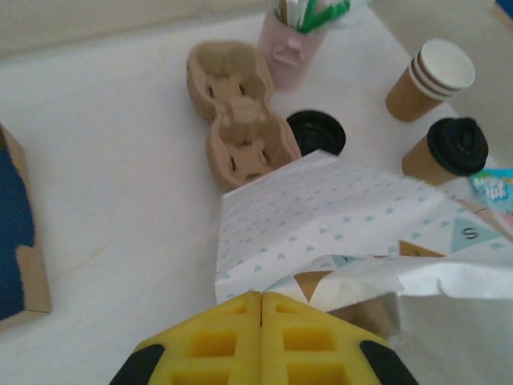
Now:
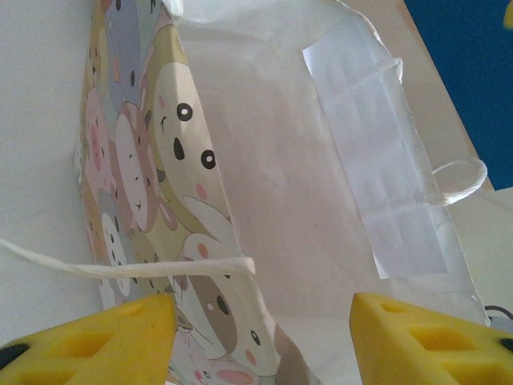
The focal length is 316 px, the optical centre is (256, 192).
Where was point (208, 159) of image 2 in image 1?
moved
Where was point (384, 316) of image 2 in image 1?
on the gripper
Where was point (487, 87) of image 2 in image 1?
out of view
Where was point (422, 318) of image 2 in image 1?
on the gripper
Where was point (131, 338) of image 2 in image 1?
on the gripper
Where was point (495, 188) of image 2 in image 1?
out of view
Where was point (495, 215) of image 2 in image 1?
out of view
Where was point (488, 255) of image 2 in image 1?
out of view
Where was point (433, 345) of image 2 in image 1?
on the gripper
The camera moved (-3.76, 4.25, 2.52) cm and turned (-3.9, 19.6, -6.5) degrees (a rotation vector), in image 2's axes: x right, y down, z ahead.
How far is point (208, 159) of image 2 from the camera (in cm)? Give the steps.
In image 1: it moved, so can't triangulate
Depth ≈ 8.4 cm
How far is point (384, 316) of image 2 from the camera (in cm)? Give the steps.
In image 1: it moves with the camera, so can't triangulate
Depth ≈ 7.4 cm
